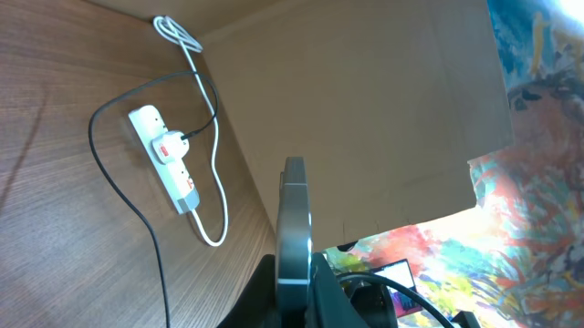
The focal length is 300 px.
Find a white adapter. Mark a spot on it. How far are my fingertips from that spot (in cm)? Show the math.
Where the fingertips would meet: pixel (289, 269), depth ≈ 9.5 cm
White adapter: pixel (162, 142), depth ≈ 49.0 cm
Forward = object depth − fingertip depth = 49.0 − 9.5 = 39.5 cm
Right of the fingertips ≈ -21.5 cm
Down from the fingertips ≈ -7.0 cm
Straight-line distance = √(forward² + right² + down²) = √(39.5² + (-21.5)² + (-7.0)²) = 45.5 cm
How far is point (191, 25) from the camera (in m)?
0.763
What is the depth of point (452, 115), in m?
0.829
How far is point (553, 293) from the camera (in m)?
2.381
